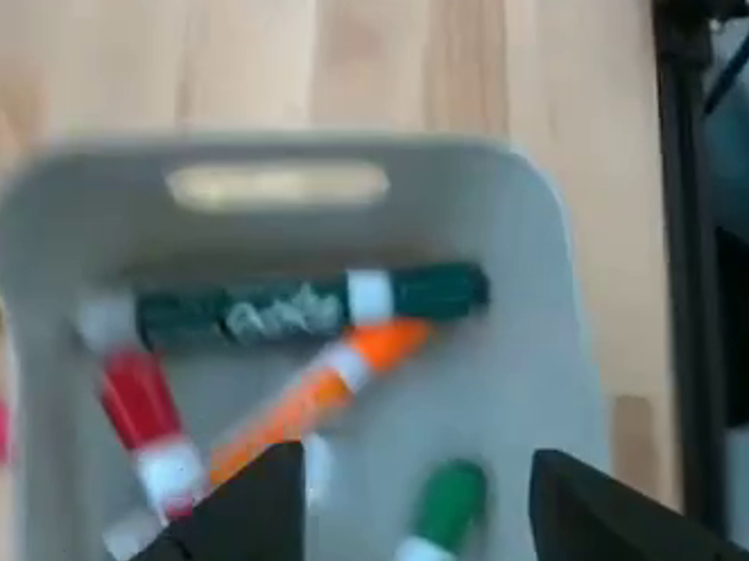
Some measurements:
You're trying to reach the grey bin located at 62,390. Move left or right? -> left
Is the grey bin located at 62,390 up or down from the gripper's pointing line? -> down
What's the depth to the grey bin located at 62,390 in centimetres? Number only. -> 21.1
